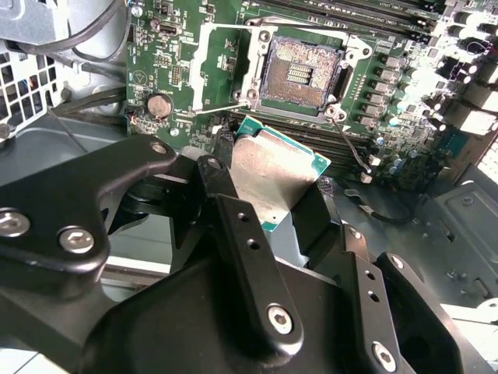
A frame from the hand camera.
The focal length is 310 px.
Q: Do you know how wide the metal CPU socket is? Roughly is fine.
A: Approximately 59 millimetres.
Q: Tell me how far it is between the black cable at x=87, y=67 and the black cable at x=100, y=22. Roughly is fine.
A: Close to 93 millimetres.
